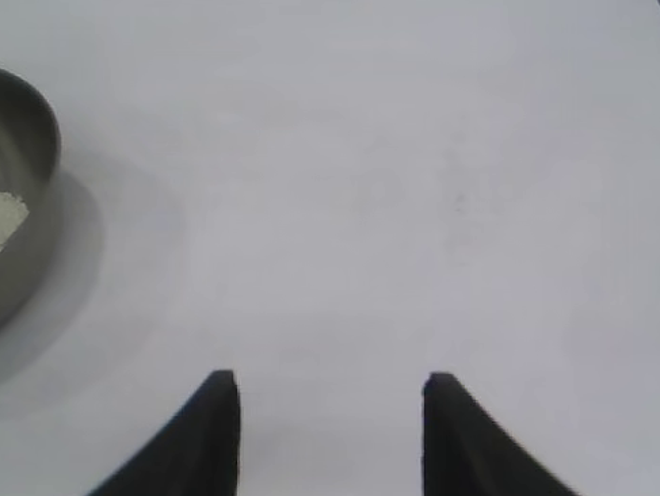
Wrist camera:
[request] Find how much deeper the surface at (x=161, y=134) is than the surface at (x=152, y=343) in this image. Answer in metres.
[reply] 0.120 meters
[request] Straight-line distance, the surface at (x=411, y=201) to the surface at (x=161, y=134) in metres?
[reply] 0.191 meters
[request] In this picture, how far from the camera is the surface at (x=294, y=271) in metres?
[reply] 0.418 meters
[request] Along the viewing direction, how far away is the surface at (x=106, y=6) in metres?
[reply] 0.631 meters
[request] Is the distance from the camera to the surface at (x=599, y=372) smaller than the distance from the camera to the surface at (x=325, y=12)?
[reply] yep
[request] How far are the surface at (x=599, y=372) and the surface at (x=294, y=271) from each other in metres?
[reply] 0.178 meters
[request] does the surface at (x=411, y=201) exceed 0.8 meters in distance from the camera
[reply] nope
